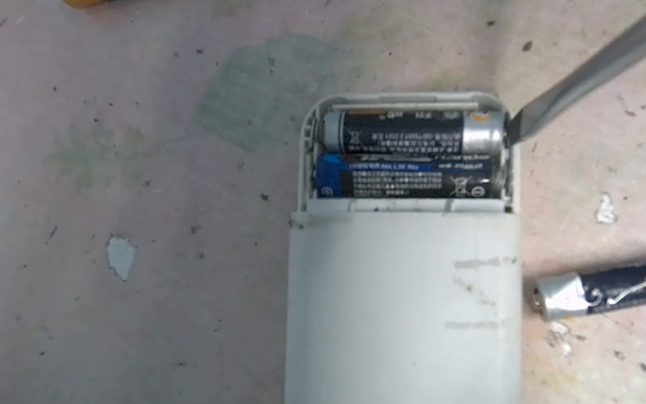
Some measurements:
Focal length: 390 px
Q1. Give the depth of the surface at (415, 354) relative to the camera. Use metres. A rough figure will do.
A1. 0.08

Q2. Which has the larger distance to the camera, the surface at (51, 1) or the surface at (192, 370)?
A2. surface at (51, 1)

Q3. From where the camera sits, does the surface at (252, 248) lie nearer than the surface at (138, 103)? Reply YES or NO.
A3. YES

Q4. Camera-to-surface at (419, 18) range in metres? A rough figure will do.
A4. 0.11

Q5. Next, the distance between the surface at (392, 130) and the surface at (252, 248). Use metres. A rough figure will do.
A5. 0.05

